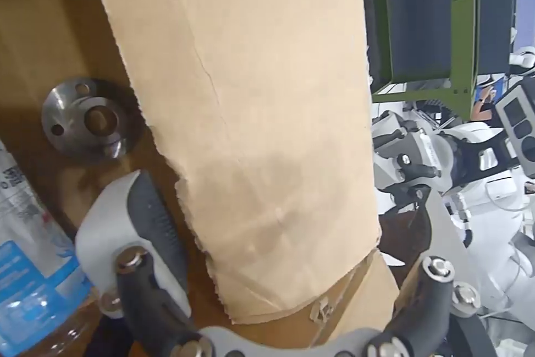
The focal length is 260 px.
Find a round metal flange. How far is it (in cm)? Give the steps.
Location: (92, 120)
Edges: (76, 158), (107, 81)
Size in the image = sqrt((107 - 76)**2 + (158 - 81)**2) = 83 px
True size ~ 5.7 cm
Depth = focal length * true size / size in the image = 260 * 5.7 / 83 = 17.9 cm
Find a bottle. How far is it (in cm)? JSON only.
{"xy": [21, 309], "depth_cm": 10.9}
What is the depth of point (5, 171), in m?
0.121
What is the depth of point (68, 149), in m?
0.163
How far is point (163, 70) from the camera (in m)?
0.095
